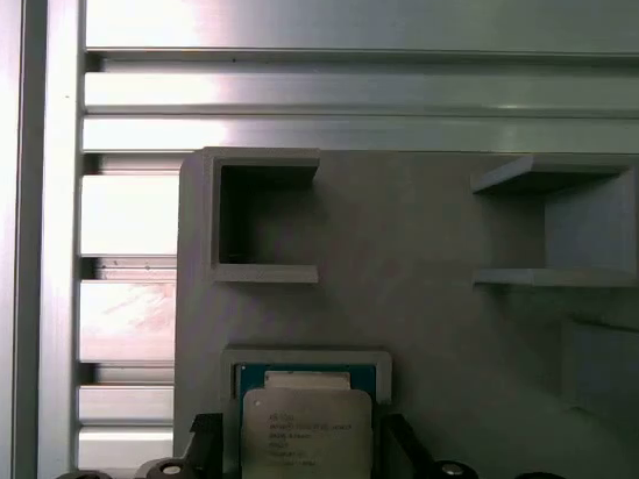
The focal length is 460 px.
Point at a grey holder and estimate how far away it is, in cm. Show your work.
Pixel: (594, 205)
Edge pixels: (559, 156), (559, 285)
Apparent span = 285 - 156 = 129 px
True span ~ 3.7 cm
Depth = focal length * true span / apparent span = 460 * 3.7 / 129 = 13.2 cm
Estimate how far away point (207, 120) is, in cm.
17.8
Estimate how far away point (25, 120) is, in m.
0.176
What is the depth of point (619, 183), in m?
0.134
